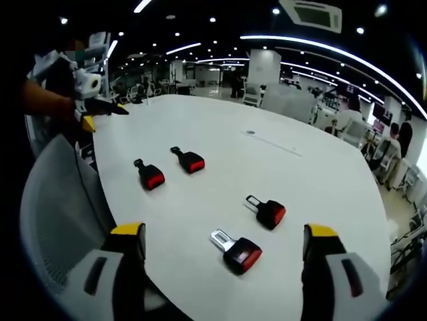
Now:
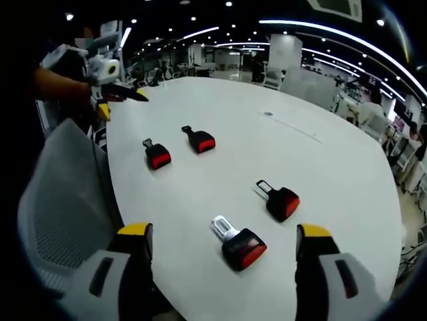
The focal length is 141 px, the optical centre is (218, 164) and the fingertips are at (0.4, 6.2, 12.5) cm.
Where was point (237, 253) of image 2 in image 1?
[237, 259]
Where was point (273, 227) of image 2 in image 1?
[264, 234]
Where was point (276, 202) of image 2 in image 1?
[265, 213]
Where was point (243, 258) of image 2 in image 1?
[244, 263]
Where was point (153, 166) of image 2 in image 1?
[149, 186]
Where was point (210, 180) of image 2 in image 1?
[203, 198]
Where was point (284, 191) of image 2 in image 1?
[271, 203]
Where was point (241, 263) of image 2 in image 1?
[242, 268]
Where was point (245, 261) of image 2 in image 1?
[245, 266]
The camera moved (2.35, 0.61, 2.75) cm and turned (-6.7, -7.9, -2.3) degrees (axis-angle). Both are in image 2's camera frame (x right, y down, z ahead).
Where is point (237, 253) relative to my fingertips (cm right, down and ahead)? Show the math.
In image 1: (237, 259)
Lens distortion: large, but it mostly cancels out here
Without the rotation = (237, 259) rotated by (6.7, 7.9, 2.3) degrees = (252, 240)
Disparity in x = 252 − 237 = 15 px
Pixels from centre = 252 − 218 = 34 px
Depth = (focal length × move right − pixels from centre × move ahead) / disparity = (141 × 2.35 − 34 × 2.75) / 15 = (331.35 − 93.5) / 15 = 237.85 / 15 = 15.9 cm
Right of the camera ≈ 2.5 cm
Down from the camera ≈ 11.8 cm
Offset = (right, down, depth) − fingertips = (2.5, 11.8, 15.9) − (0.4, 6.2, 12.5) = (2.1, 5.6, 3.4) cm
Would closing now pinch that exact spot? no
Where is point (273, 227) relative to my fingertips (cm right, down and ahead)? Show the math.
In image 1: (264, 234)
Lens distortion: too large to triangulate
Estimated depth ≈ 20.3 cm
Right of the camera ≈ 9.0 cm
Down from the camera ≈ 10.3 cm
Offset = (right, down, depth) − fingertips = (9.0, 10.3, 20.3) − (0.4, 6.2, 12.5) = (8.6, 4.1, 7.8) cm
Would closing now pinch that exact spot? no
